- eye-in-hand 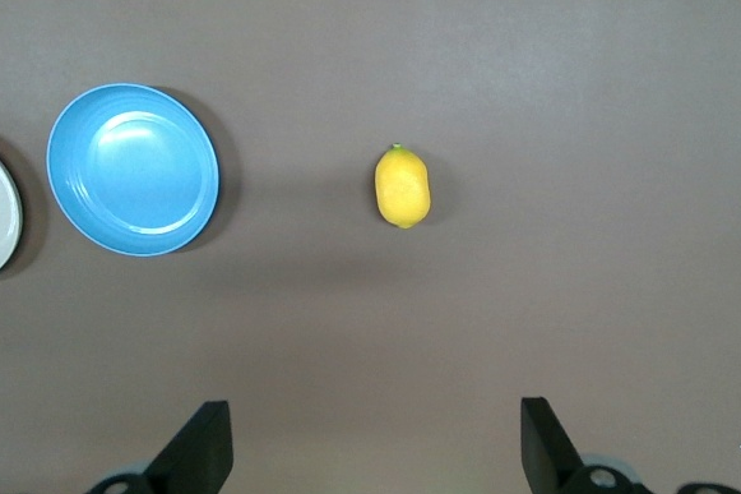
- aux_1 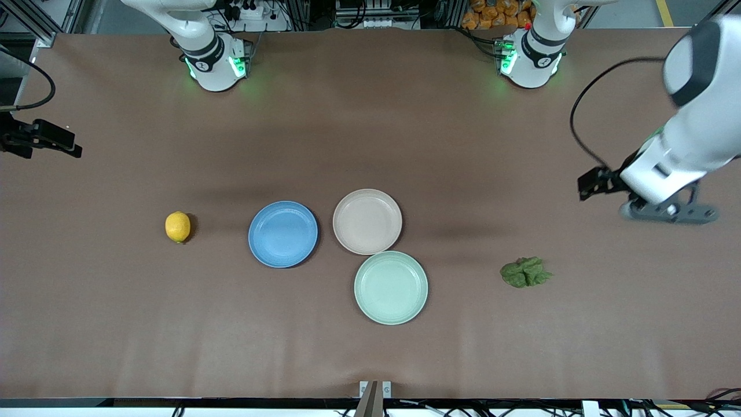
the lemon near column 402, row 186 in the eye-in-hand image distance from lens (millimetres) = 525
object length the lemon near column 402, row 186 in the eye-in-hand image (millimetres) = 95
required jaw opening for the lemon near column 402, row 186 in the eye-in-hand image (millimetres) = 60
